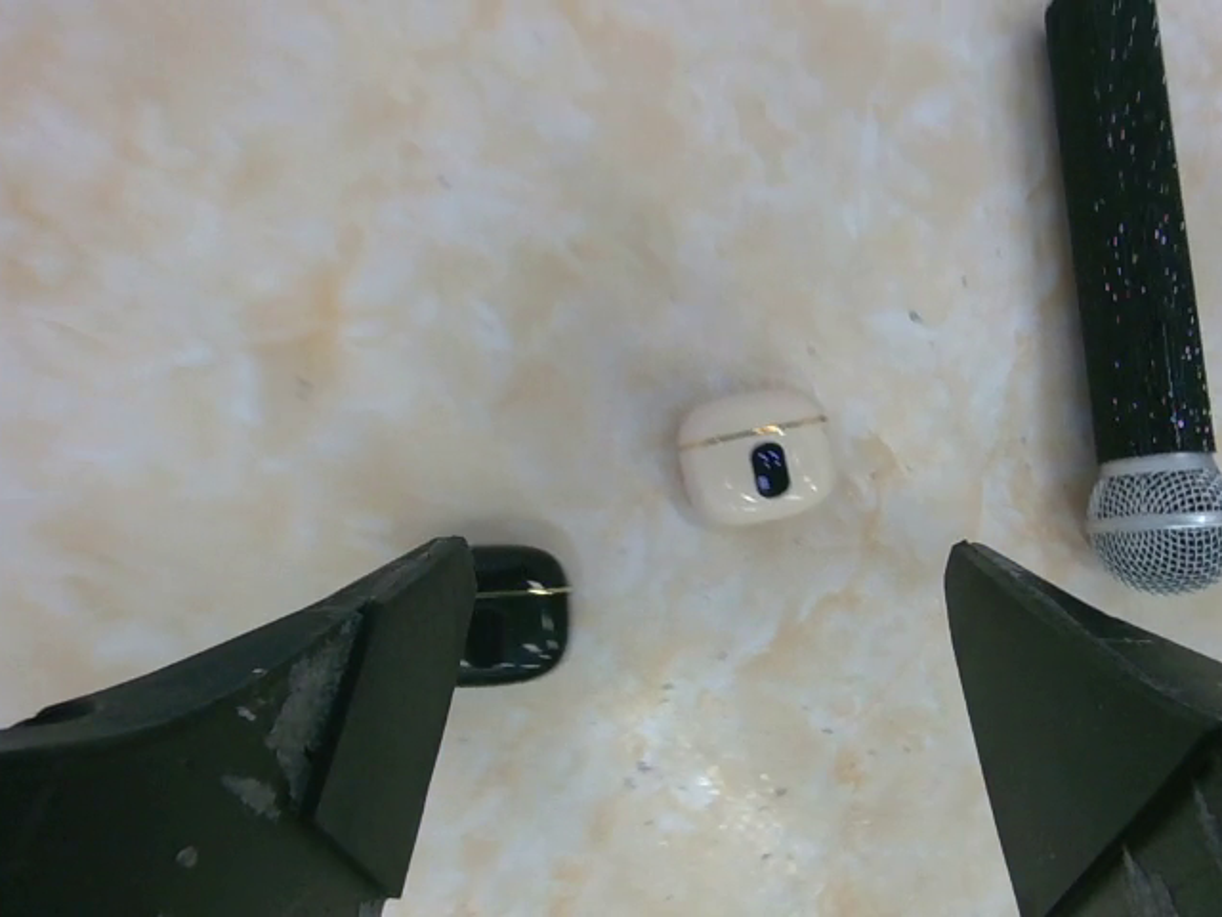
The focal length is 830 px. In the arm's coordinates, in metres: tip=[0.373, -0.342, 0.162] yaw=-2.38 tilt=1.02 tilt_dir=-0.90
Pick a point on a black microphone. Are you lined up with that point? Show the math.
Black microphone: at (1163, 507)
Where the gripper would land, going straight down: (639, 571)
Offset right in the image ≈ 0.173 m
Offset up in the image ≈ 0.022 m
Image right, in the arm's axes = (cos(yaw), sin(yaw)) = (cos(-2.38), sin(-2.38)) = (-0.724, -0.690)
Image up, in the arm's axes = (-sin(yaw), cos(yaw)) = (0.690, -0.724)
Move = offset right · image right + offset up · image up = 0.173 · (-0.724, -0.690) + 0.022 · (0.690, -0.724) = (-0.110, -0.135) m
Target = tip + move = (0.373, -0.342) + (-0.110, -0.135) = (0.263, -0.477) m
Distance to move = √((-0.110)² + (-0.135)²) = 0.174 m
Lined up (within 0.02 m)? 0.174 ≥ 0.02, so no
